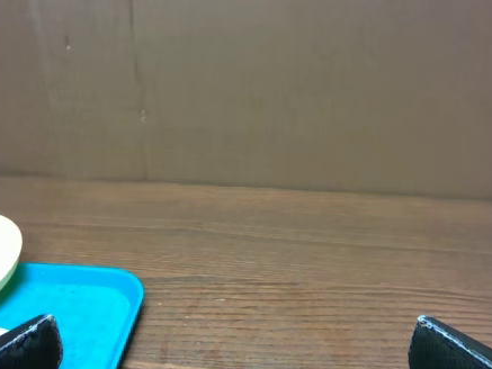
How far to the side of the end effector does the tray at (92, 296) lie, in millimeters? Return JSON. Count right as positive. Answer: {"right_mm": -143}
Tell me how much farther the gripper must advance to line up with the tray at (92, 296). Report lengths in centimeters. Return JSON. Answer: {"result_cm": 22.1}
